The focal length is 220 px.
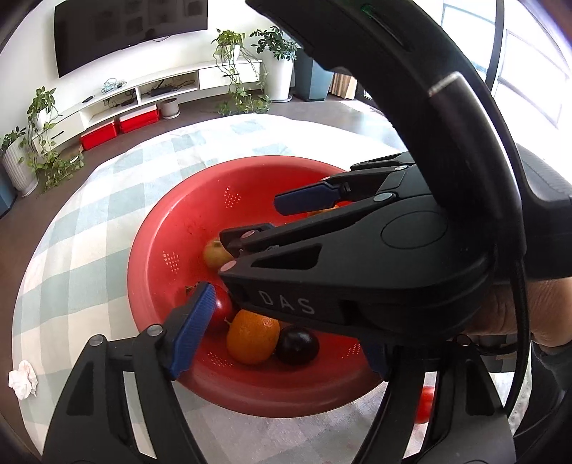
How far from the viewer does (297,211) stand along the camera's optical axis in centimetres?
16.4

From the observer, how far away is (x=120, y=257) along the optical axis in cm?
17.5

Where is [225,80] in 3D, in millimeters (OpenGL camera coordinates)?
(-428, 1173, -1425)

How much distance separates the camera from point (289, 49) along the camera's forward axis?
141.2 cm

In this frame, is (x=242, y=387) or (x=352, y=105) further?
(x=352, y=105)

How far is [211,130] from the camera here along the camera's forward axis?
0.35 m

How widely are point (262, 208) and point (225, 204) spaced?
3.4cm

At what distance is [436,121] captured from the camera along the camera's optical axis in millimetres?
30

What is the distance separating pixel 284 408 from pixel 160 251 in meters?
0.12

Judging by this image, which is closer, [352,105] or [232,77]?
[232,77]

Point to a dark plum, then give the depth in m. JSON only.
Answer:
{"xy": [297, 346], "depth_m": 0.116}

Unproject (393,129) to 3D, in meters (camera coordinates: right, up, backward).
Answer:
(1.026, 0.894, -1.661)

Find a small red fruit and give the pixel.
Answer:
(425, 403)

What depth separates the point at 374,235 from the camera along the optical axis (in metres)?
0.05

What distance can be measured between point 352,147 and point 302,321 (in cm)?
34.1

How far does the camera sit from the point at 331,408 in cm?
7.0

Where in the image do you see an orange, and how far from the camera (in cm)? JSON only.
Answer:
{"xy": [253, 335], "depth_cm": 11.0}

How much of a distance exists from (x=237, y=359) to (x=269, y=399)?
43mm

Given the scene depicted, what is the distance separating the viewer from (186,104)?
175.8 cm

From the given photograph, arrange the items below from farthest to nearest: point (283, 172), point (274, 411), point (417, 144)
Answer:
point (283, 172) → point (274, 411) → point (417, 144)
